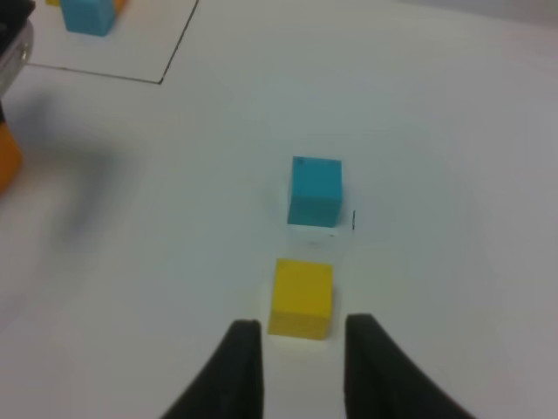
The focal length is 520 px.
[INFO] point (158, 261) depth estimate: 402 mm
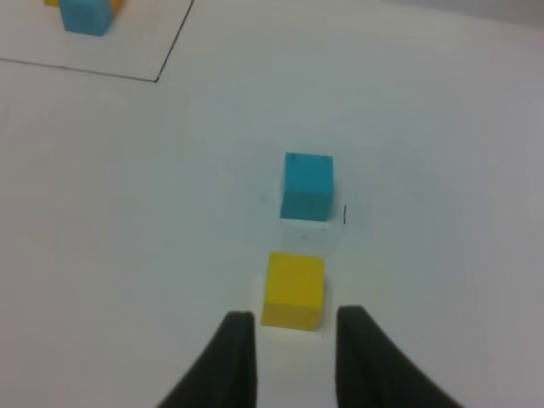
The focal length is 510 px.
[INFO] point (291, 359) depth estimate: 357 mm
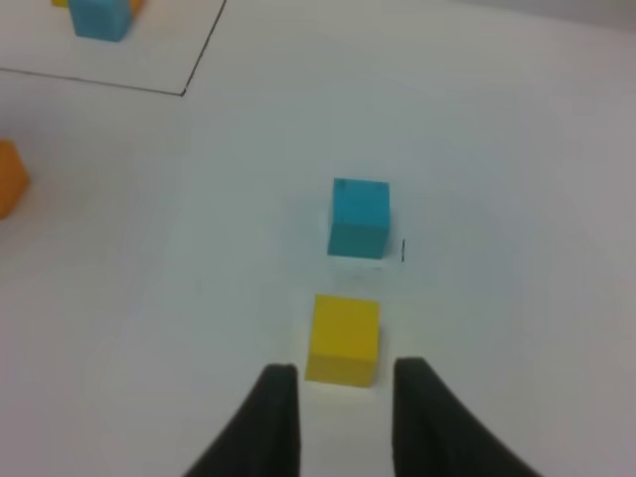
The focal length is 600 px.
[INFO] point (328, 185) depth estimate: 476 mm
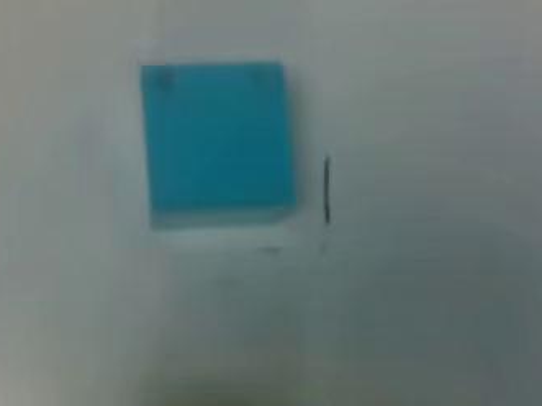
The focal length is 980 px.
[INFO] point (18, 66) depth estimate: 304 mm
